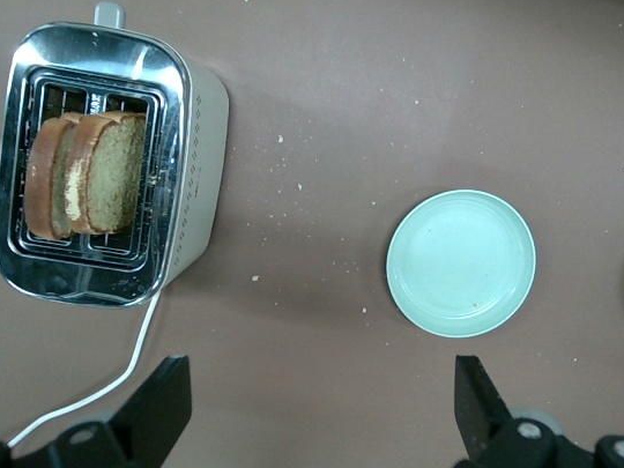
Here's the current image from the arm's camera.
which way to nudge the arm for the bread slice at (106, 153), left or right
Left.
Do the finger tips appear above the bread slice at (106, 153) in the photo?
No.
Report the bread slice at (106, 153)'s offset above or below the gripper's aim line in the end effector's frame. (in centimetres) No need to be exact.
Up 8 cm.
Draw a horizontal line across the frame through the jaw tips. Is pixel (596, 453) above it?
No.
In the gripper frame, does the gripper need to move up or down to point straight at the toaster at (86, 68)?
Up.
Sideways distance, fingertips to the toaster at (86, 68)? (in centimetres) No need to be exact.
Left 22 cm.
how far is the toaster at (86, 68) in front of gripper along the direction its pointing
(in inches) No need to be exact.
~9 in.
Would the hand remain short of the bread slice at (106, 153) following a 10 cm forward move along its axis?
Yes.
